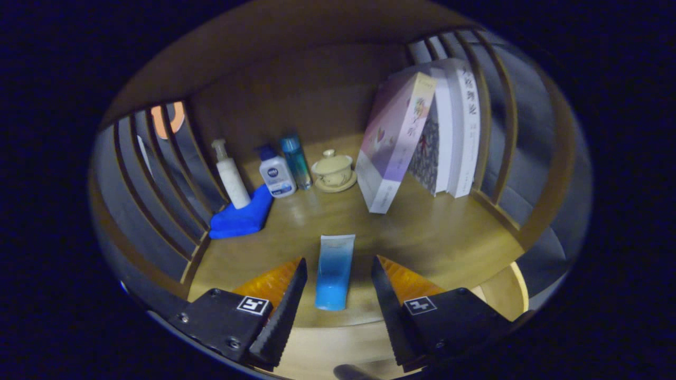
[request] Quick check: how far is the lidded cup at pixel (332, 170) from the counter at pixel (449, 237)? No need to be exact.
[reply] 9 in
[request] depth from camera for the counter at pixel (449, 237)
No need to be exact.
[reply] 7 in
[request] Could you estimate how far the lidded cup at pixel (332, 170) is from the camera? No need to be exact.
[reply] 11 in
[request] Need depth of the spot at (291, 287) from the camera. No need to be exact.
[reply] 3 in
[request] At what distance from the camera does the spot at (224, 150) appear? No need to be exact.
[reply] 11 in
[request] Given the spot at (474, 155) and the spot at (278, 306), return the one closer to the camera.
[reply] the spot at (278, 306)
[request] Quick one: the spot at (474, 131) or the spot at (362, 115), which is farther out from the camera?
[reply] the spot at (362, 115)
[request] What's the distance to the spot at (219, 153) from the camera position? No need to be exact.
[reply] 11 in
